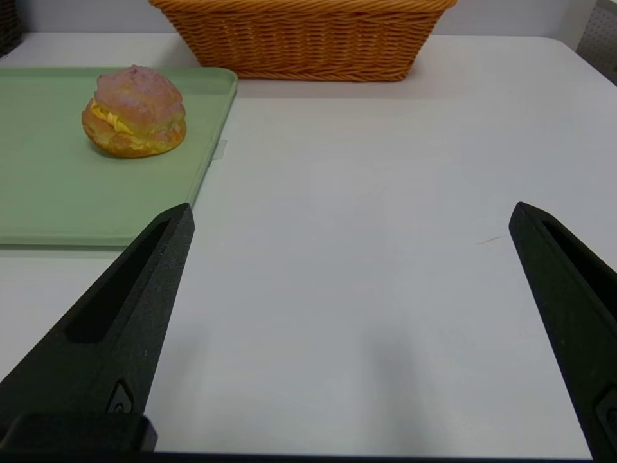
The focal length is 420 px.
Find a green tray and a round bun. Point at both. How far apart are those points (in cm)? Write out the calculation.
Green tray: pixel (9, 182), depth ≈ 31.4 cm
Round bun: pixel (135, 111), depth ≈ 31.5 cm
Offset across the image ≈ 11.0 cm
Depth offset = 31.5 - 31.4 = 0.1 cm
Distance = sqrt(offset across the image^2 + depth offset^2) = sqrt(11.0^2 + 0.1^2) = 11.0 cm
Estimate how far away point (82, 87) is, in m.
0.435
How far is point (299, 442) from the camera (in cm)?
17.7
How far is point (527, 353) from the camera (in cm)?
20.9
